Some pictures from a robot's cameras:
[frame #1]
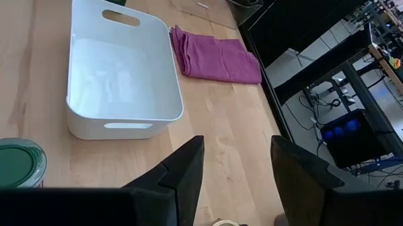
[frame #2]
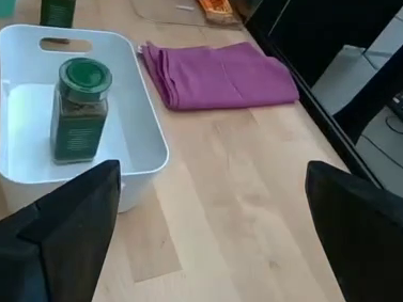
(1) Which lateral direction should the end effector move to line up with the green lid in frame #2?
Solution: Left
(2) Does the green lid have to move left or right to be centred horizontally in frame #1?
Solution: Right
